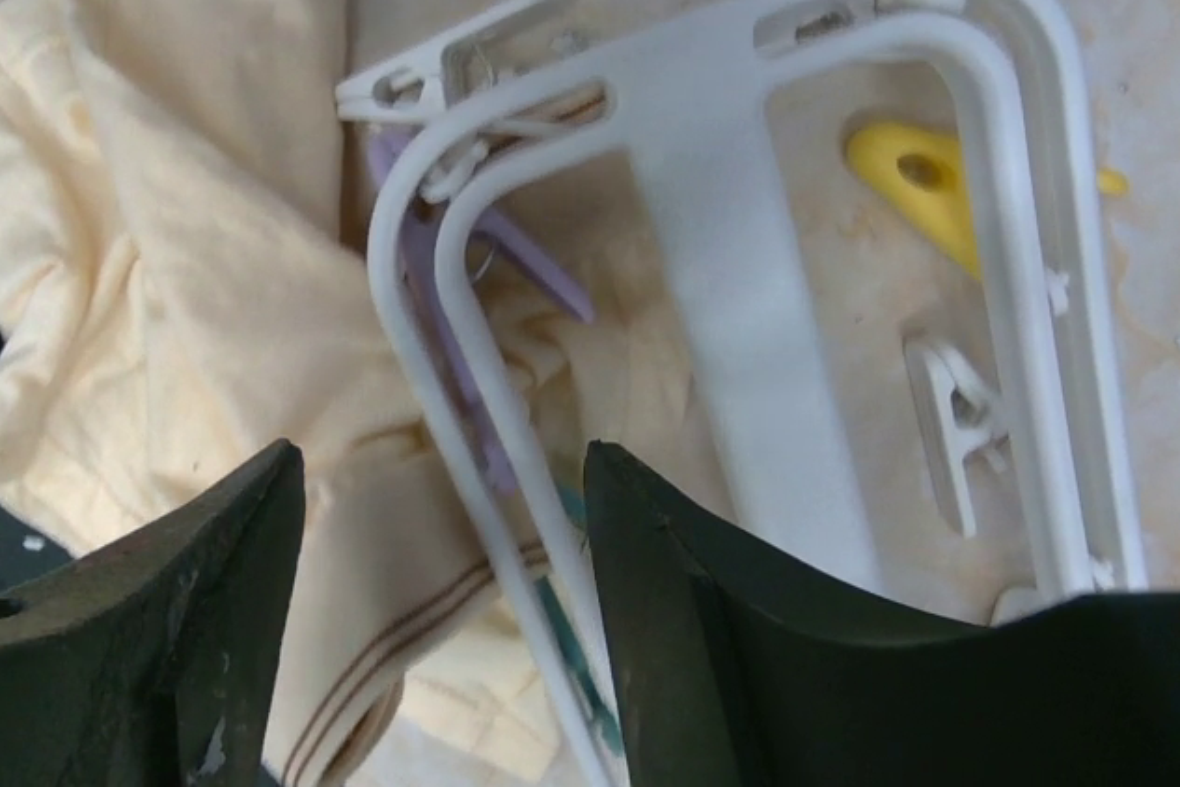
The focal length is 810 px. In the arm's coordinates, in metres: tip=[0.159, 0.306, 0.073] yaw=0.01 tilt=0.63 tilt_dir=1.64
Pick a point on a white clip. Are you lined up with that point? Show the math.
White clip: pixel (960, 428)
Going straight down, the gripper lands at: (453, 428)
Gap right in the image ≈ 0.123 m
Gap up in the image ≈ -0.010 m
Image right, in the arm's axes = (cos(yaw), sin(yaw)) = (cos(0.01), sin(0.01)) = (1.000, 0.010)
Image up, in the arm's axes = (-sin(yaw), cos(yaw)) = (-0.010, 1.000)
Move = gap right · image right + gap up · image up = 0.123 · (1.000, 0.010) + (-0.010) · (-0.010, 1.000) = (0.123, -0.009) m
Goal = tip + move = (0.159, 0.306) + (0.123, -0.009) = (0.282, 0.297) m
Distance to move = √(0.123² + (-0.009)²) = 0.123 m
Lined up (within 0.02 m)? 0.123 ≥ 0.02, so no
